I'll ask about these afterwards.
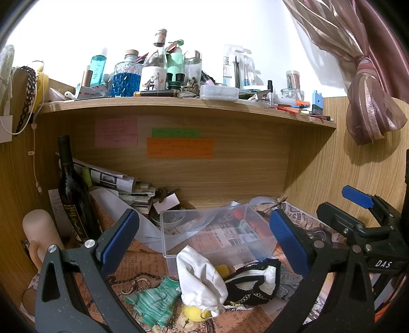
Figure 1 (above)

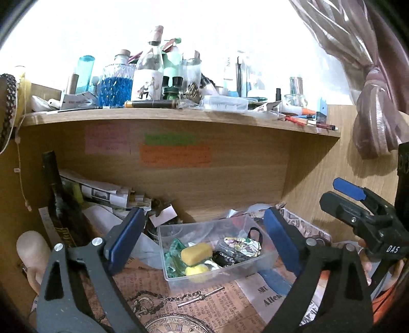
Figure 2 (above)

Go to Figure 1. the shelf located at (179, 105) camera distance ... 0.240 m
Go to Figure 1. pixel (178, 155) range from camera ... 0.477 m
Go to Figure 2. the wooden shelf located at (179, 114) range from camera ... 0.206 m
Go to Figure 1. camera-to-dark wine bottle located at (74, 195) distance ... 0.226 m
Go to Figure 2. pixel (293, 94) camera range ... 0.423 m
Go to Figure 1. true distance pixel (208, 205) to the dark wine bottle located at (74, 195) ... 0.419 m
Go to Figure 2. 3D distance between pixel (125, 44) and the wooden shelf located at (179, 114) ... 0.376 m
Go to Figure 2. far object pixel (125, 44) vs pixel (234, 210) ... pixel (234, 210)
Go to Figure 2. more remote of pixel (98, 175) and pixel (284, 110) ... pixel (98, 175)
